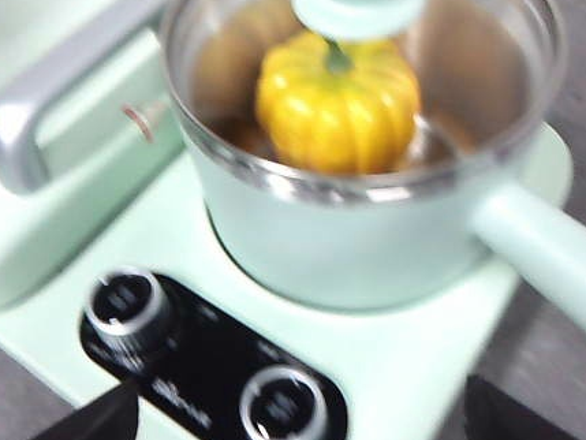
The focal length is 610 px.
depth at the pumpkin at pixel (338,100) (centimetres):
28.7
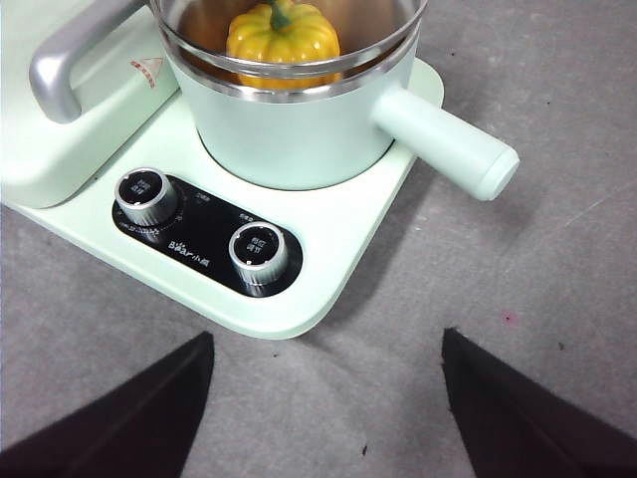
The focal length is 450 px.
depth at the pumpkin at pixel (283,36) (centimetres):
30.3
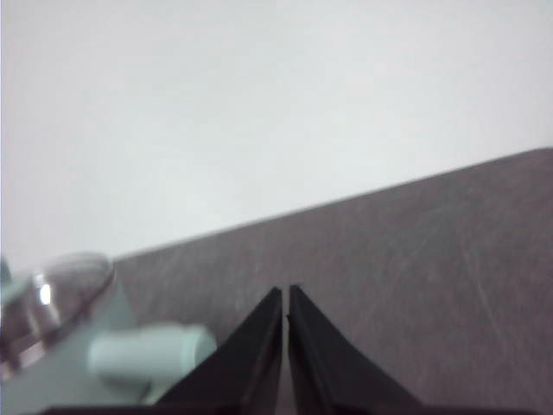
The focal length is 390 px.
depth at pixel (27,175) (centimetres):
75.9
